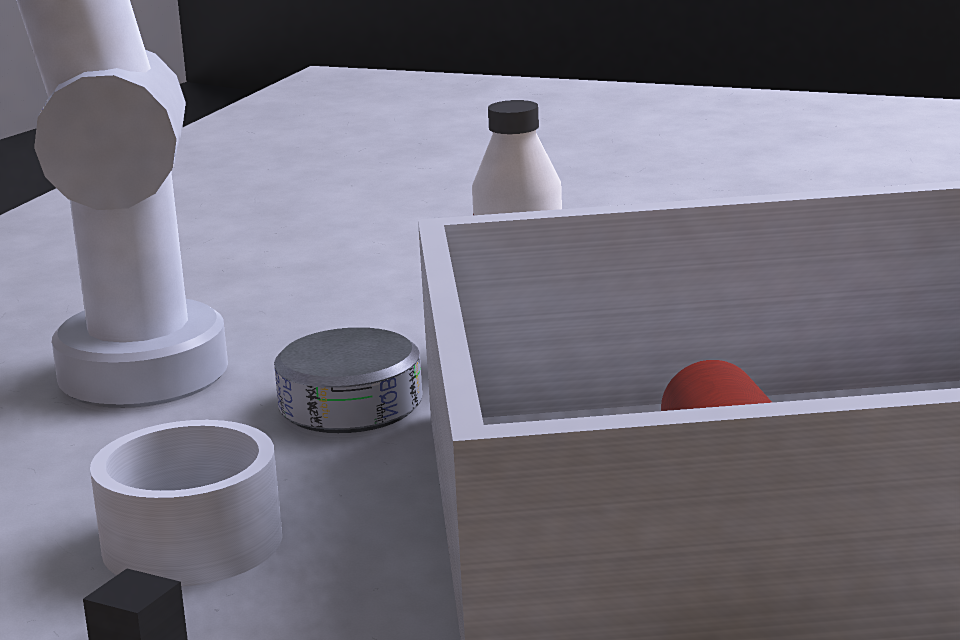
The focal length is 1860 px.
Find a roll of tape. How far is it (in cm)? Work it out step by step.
Location: (192, 518)
Edges: (96, 513), (277, 493)
Apparent span = sqrt((277 - 96)**2 + (513 - 493)**2) = 182 px
Actual span ~ 8.8 cm
Distance = focal length * actual span / apparent span = 1860 * 8.8 / 182 = 89.9 cm
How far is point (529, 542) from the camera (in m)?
0.775
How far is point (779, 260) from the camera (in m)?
1.047
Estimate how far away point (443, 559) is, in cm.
91.5
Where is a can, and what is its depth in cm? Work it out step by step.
Location: (348, 380)
Edges: (276, 386), (420, 373)
Apparent span = sqrt((420 - 276)**2 + (386 - 373)**2) = 145 px
Actual span ~ 8.3 cm
Distance = focal length * actual span / apparent span = 1860 * 8.3 / 145 = 106.5 cm
